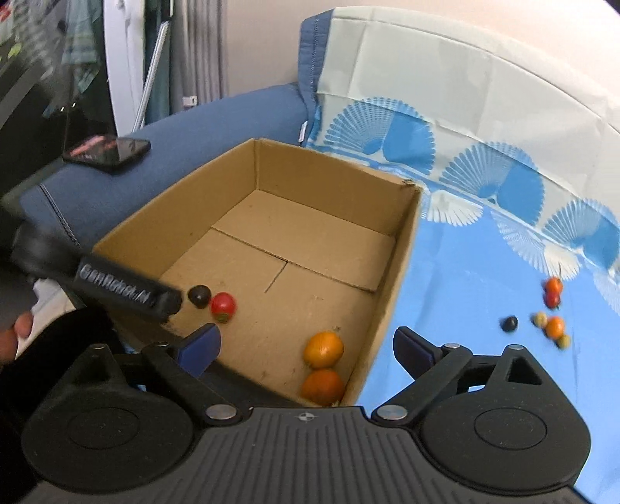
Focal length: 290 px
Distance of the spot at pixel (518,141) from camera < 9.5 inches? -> No
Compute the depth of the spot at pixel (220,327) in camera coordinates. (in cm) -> 30.7 centimeters
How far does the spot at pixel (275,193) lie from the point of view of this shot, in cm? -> 49.4 centimeters
